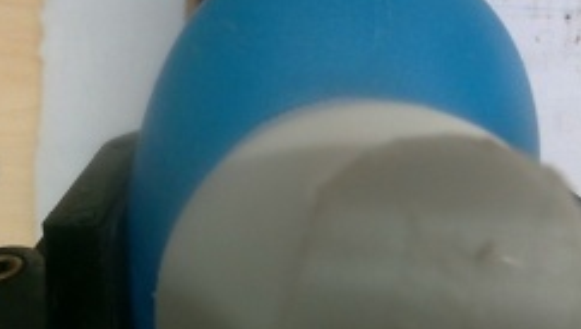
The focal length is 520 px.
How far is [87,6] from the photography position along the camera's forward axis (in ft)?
1.18

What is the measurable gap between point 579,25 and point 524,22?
0.04 meters

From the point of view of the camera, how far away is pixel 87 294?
76 millimetres

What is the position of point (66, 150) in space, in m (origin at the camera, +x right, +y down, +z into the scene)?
(-0.170, -0.011, 0.383)

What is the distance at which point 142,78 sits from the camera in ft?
1.22

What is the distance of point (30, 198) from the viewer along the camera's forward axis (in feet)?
1.31

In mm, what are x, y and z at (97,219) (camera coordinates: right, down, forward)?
(-28, 8, 75)

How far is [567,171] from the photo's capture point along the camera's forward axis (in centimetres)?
38.2

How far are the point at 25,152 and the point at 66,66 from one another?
79 millimetres

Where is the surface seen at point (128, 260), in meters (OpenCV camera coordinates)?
(-0.026, 0.015, 0.083)

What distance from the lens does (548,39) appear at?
1.208 feet

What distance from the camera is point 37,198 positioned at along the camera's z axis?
0.40 m

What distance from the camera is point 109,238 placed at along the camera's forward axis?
0.253ft

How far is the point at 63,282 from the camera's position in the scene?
0.08 metres
